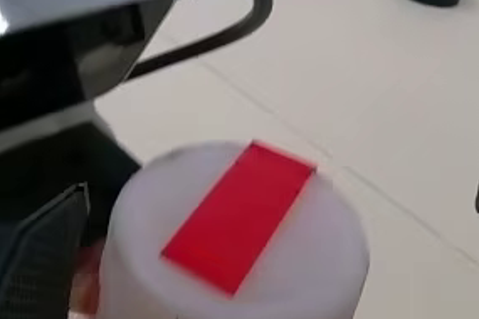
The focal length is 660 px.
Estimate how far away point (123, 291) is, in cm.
10.2
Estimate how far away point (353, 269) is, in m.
0.104
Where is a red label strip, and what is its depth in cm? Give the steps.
Position in the image: (234, 222)
Edge pixels: (208, 193), (272, 233)
Size in pixels = √((272 - 208)² + (233 - 193)²) = 75 px
Real size ≈ 1.3 cm
Distance from the camera = focal length × real size / size in pixels = 660 × 1.3 / 75 = 11.4 cm
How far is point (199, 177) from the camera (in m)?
0.113
